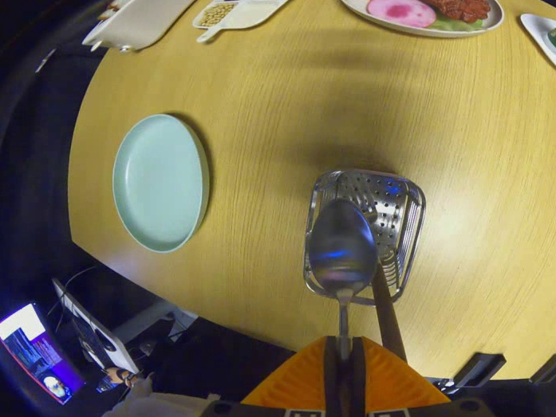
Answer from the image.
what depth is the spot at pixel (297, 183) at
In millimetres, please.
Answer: Depth: 280 millimetres.
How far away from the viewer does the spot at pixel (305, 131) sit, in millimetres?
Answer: Roughly 266 millimetres.
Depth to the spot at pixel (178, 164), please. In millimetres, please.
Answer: Looks like 330 millimetres.
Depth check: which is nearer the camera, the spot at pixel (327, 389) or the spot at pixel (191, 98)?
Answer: Looks like the spot at pixel (327, 389).
